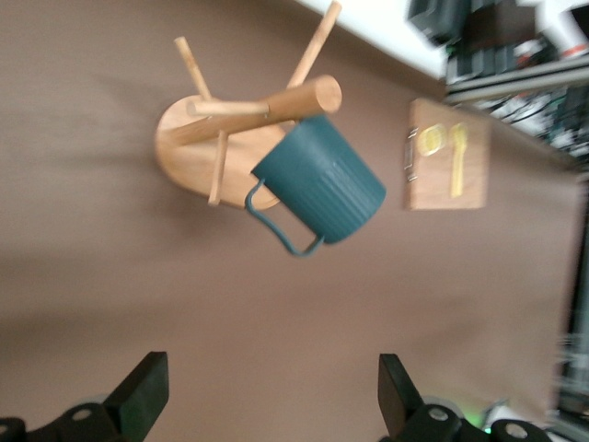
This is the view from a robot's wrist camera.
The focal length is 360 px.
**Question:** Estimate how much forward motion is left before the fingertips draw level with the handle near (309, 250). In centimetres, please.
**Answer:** about 17.2 centimetres

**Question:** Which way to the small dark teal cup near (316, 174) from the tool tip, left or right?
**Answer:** right

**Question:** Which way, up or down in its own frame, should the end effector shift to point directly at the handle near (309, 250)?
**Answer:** up

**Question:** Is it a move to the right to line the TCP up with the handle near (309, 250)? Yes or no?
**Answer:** yes

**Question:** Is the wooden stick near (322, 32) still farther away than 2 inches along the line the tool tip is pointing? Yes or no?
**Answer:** yes

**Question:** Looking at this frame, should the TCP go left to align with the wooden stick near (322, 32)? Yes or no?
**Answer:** no

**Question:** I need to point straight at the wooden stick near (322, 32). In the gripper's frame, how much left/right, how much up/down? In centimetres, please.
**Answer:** 3.1 centimetres right, 21.1 centimetres up

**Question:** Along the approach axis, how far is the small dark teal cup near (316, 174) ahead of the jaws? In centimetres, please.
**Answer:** about 13.0 centimetres

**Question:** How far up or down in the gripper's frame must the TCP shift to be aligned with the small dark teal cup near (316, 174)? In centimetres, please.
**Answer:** 9.2 centimetres up

